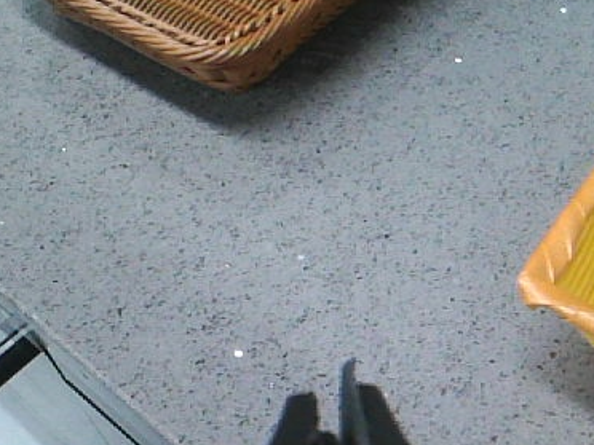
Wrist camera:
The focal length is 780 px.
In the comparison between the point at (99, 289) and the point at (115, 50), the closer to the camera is the point at (99, 289).
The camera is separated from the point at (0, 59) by 535 mm.
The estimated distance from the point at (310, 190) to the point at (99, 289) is 124 mm.
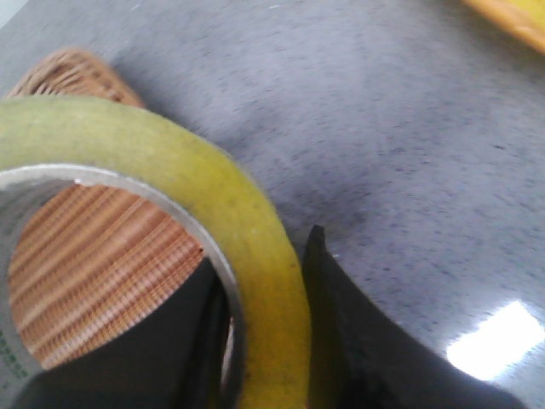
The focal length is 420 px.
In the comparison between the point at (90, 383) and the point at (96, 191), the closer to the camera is the point at (90, 383).
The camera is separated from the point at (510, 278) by 251 mm.
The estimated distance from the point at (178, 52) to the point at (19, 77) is 173 mm.
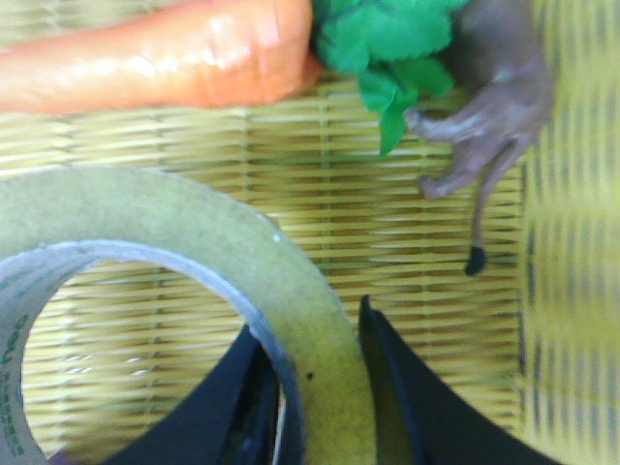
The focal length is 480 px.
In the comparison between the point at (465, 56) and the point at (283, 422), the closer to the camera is the point at (283, 422).
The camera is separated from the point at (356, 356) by 92 mm.
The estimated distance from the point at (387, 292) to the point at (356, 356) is 103 mm.
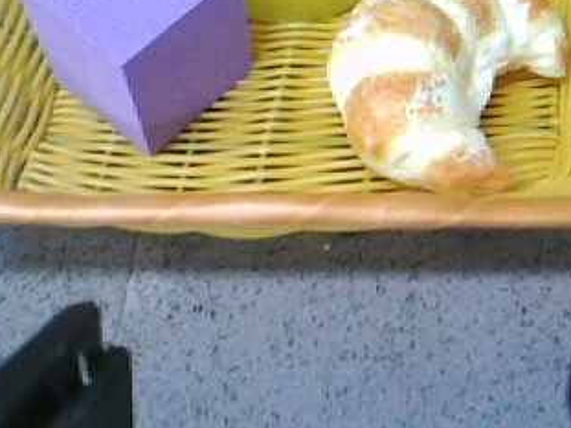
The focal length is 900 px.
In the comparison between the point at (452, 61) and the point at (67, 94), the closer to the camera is the point at (452, 61).
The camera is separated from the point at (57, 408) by 96 mm.
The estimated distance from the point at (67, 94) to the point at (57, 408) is 298 mm.
